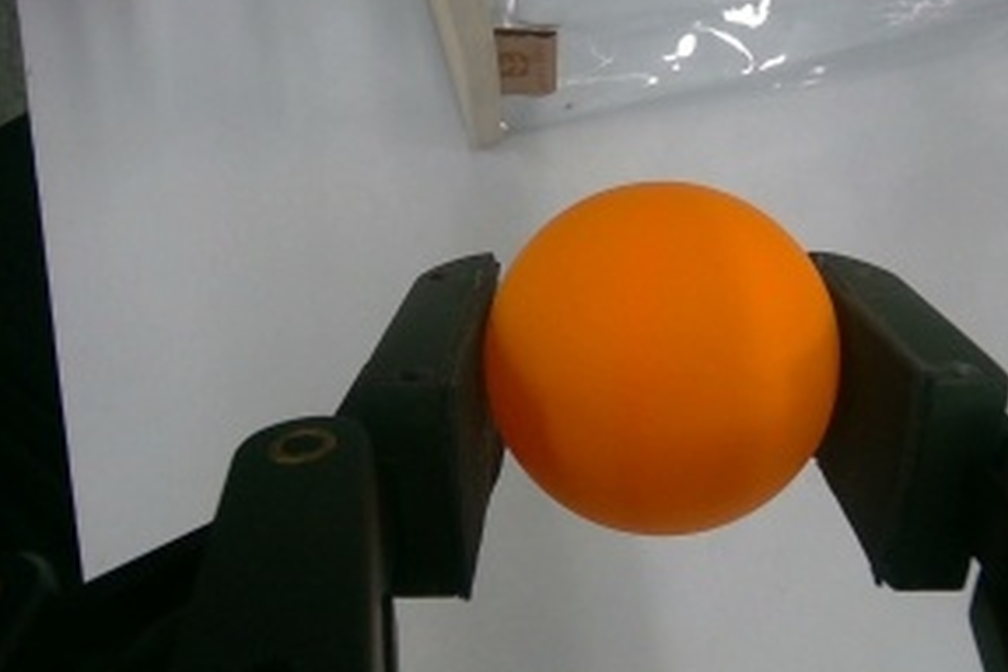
Do you think the ping-pong ball is narrow enough for the gripper fingers if they open to 3 centimeters? Return JSON.
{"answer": false}
is the small tag farther from the camera than the ping-pong ball or closer? one word please
Return JSON.
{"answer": "farther"}
I need the image direction: is the ping-pong ball up or down from the small tag in this shot? Return JSON.
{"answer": "down"}
